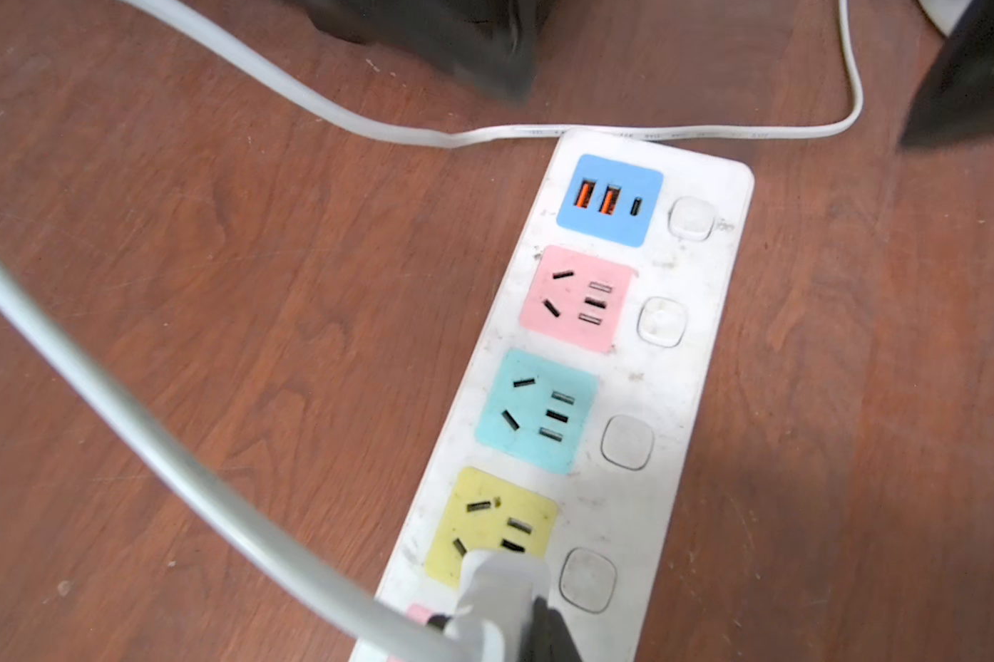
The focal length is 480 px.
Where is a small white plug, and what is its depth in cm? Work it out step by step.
Position in the image: (488, 631)
Edge pixels: (449, 621), (525, 641)
Size in the image = sqrt((525 - 449)^2 + (641 - 621)^2) = 79 px
Real size ≈ 1.3 cm
Depth = focal length * real size / size in the image = 480 * 1.3 / 79 = 7.9 cm
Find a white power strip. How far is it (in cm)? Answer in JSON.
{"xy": [584, 381], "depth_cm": 19.1}
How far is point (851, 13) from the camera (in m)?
0.238
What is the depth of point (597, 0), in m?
0.263
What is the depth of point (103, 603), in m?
0.185
